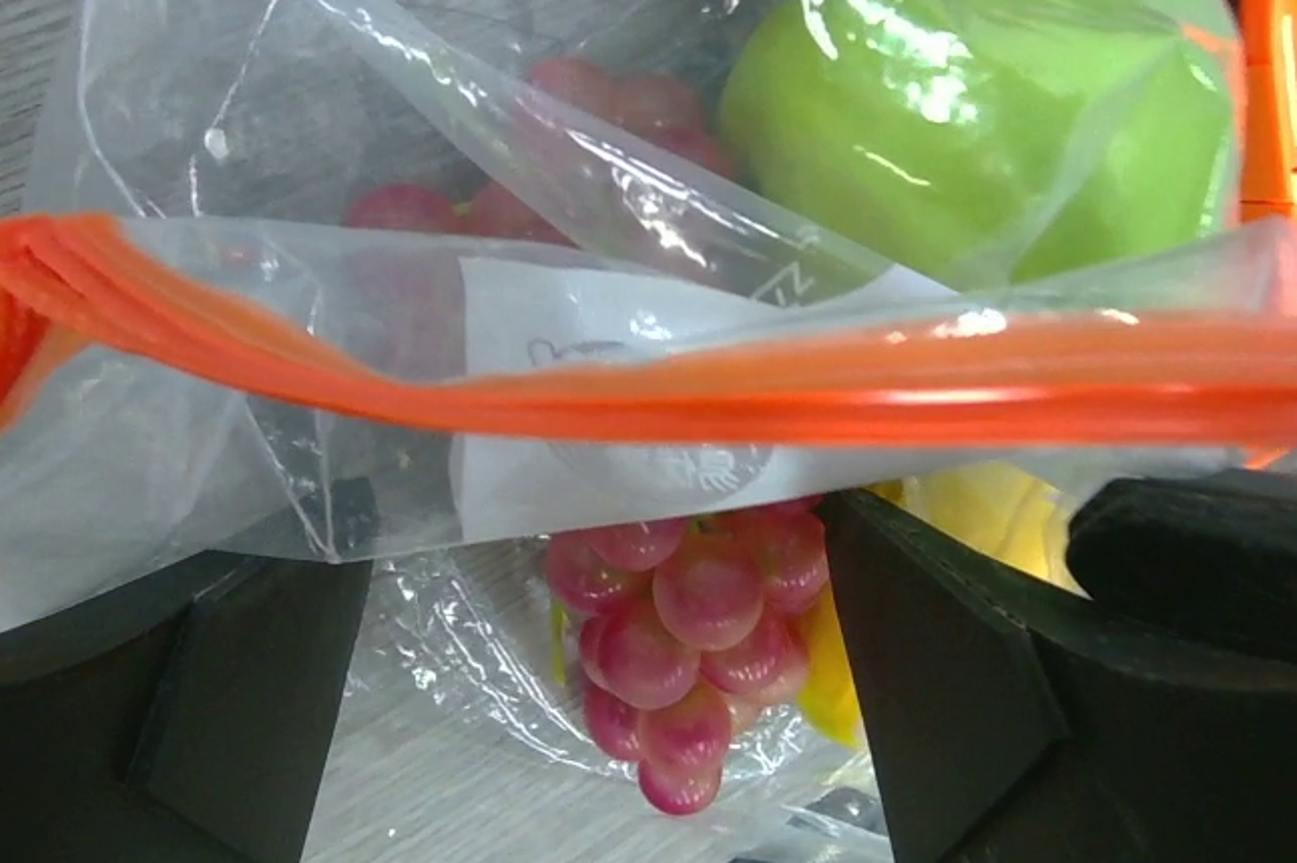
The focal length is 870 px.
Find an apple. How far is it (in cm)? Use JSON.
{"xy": [976, 105], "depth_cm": 12.5}
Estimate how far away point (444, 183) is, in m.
0.149
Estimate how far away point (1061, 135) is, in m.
0.125
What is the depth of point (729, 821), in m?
0.208
